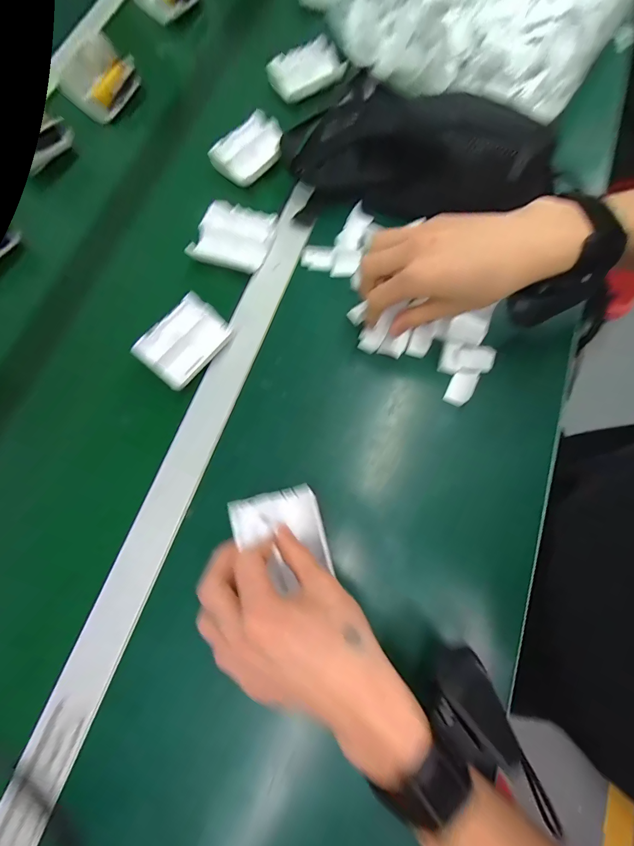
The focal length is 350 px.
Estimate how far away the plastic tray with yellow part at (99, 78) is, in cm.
47.2
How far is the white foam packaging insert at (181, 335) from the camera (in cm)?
35.2
